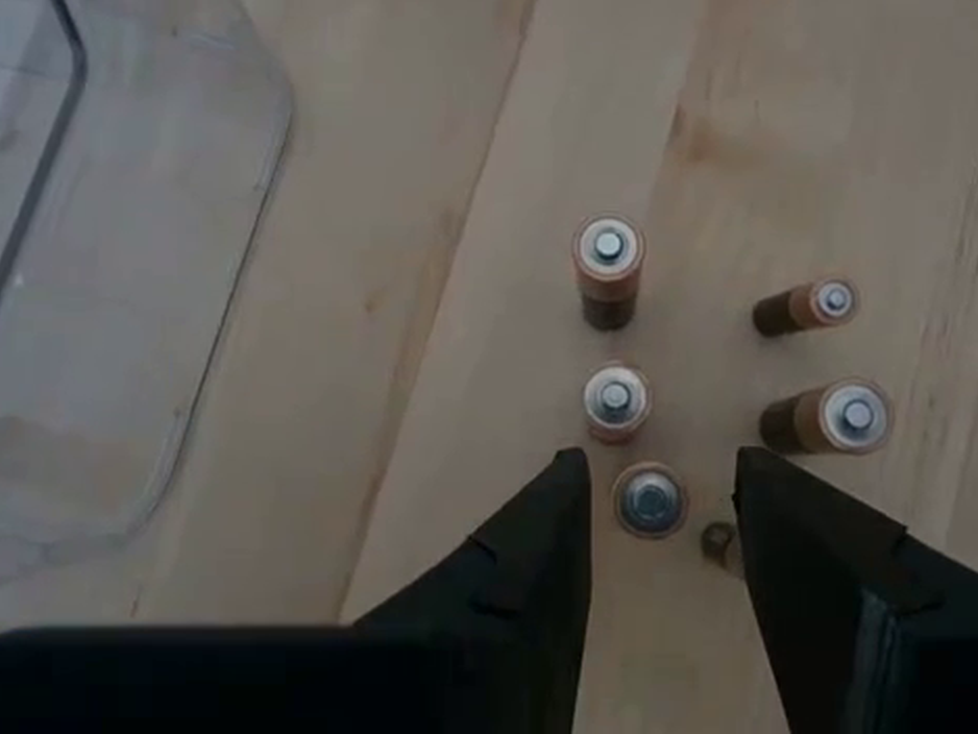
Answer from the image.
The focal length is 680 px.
Prompt: Tell me: does a rightward step of the gripper take it toward the copper-topped battery seen at (820, 305)? (yes/no)
Response: Yes.

Prompt: To get to the copper-topped battery seen at (820, 305), must the dark copper-ended battery seen at (607, 245) move right or left in the picture?
Response: Right.

